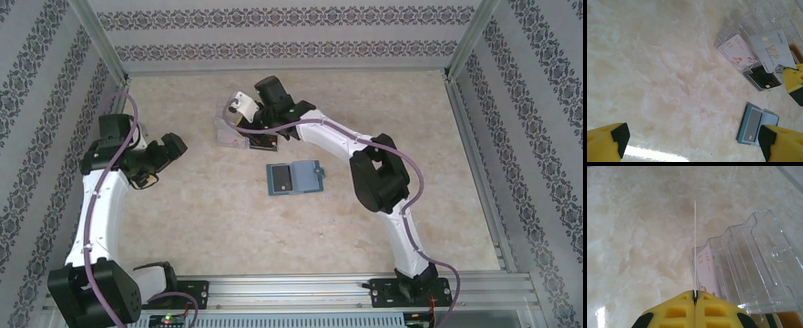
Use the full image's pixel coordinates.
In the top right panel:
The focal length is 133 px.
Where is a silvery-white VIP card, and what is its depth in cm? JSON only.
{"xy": [770, 50], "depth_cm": 23.2}
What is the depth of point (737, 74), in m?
0.34
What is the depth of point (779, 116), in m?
0.43
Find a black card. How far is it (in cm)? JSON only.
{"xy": [764, 79], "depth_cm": 33.3}
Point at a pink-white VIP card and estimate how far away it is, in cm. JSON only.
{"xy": [737, 50], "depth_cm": 29.0}
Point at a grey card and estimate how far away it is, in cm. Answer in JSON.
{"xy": [752, 125], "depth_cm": 35.9}
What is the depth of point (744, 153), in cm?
36.4
